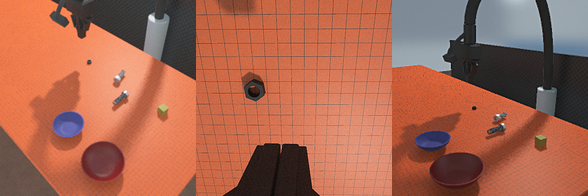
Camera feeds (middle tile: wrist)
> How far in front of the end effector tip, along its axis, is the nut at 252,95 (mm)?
About 93 millimeters.
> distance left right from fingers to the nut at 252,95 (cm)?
3.5 centimeters to the left, more or less.
